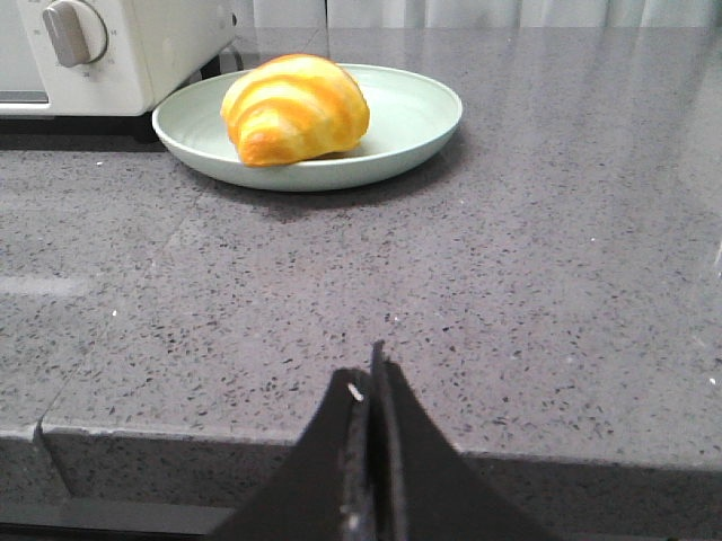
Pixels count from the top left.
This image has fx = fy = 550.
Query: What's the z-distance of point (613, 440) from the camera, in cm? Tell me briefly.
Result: Point (613, 440) has a depth from the camera of 17.2 centimetres.
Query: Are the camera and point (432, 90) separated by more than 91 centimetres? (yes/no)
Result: no
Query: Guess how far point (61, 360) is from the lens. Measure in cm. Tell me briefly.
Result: From the lens, point (61, 360) is about 20.6 centimetres away.
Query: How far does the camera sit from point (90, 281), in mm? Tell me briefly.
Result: The camera is separated from point (90, 281) by 247 millimetres.
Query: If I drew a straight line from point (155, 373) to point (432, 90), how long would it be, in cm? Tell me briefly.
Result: The distance from point (155, 373) to point (432, 90) is 28.1 centimetres.
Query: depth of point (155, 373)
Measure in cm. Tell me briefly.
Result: Relative to the camera, point (155, 373) sits at a depth of 19.9 centimetres.
